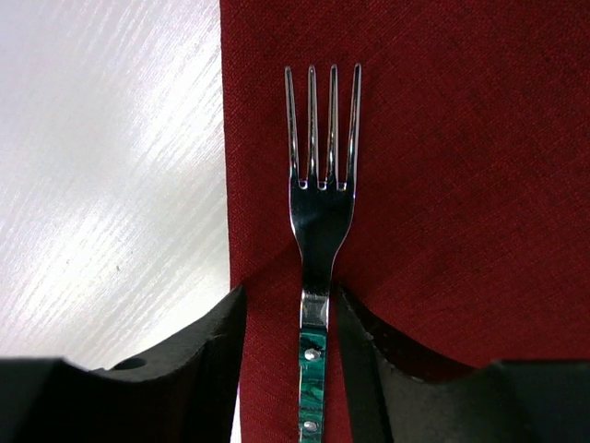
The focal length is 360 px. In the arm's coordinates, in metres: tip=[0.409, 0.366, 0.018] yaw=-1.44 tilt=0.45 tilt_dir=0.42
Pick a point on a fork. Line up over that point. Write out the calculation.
Fork: at (323, 205)
Spot straight below the gripper: (289, 268)
Error right in the picture ≈ 0.013 m
Error up in the picture ≈ 0.031 m
Picture right, in the arm's axes = (cos(yaw), sin(yaw)) = (cos(-1.44), sin(-1.44)) = (0.130, -0.991)
Picture up, in the arm's axes = (-sin(yaw), cos(yaw)) = (0.991, 0.130)
Move = error right · picture right + error up · picture up = 0.013 · (0.130, -0.991) + 0.031 · (0.991, 0.130) = (0.032, -0.009) m
New position = tip + move = (0.409, 0.366) + (0.032, -0.009) = (0.441, 0.357) m
Distance to move = √(0.032² + (-0.009)²) = 0.033 m
Lined up already (within 0.02 m)? 0.033 ≥ 0.02, so no
